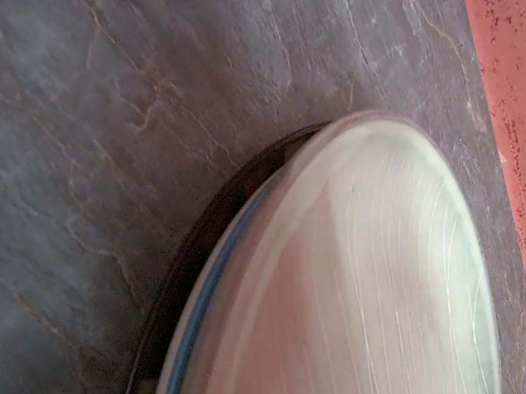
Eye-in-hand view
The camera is 127 millimeters above the counter.
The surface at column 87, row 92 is 0 millimeters above the counter.
